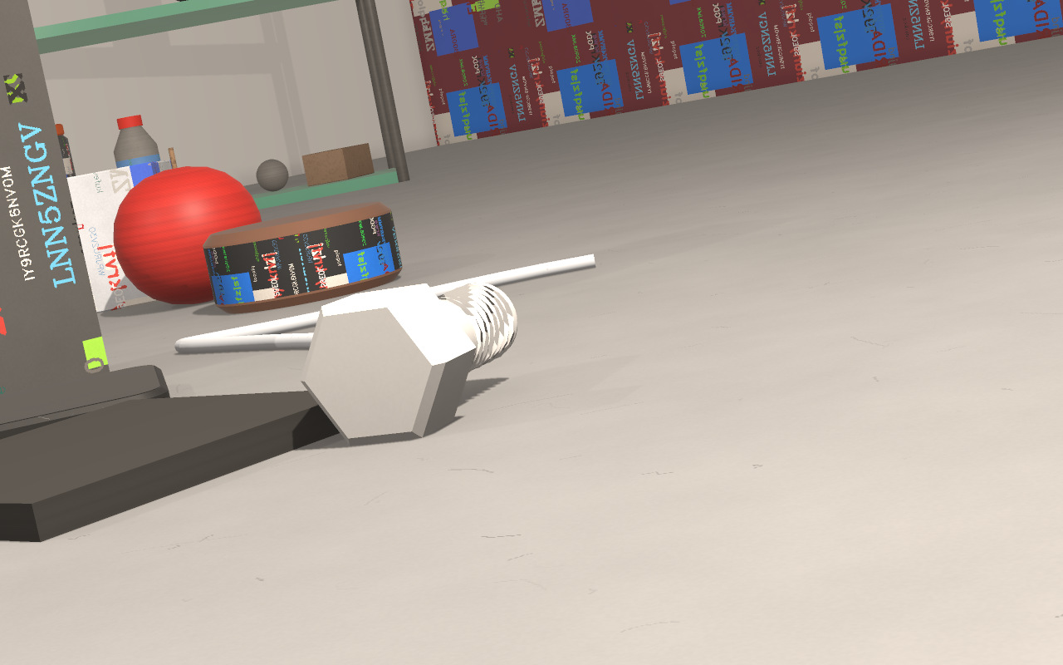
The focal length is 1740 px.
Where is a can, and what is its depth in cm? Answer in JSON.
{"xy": [302, 258], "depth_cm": 73.8}
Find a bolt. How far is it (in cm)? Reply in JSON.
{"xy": [403, 357], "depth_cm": 37.0}
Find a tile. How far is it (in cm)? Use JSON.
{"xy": [142, 455], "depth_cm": 37.1}
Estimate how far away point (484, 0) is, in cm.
448.8
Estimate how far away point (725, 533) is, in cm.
25.2
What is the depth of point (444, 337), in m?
0.375
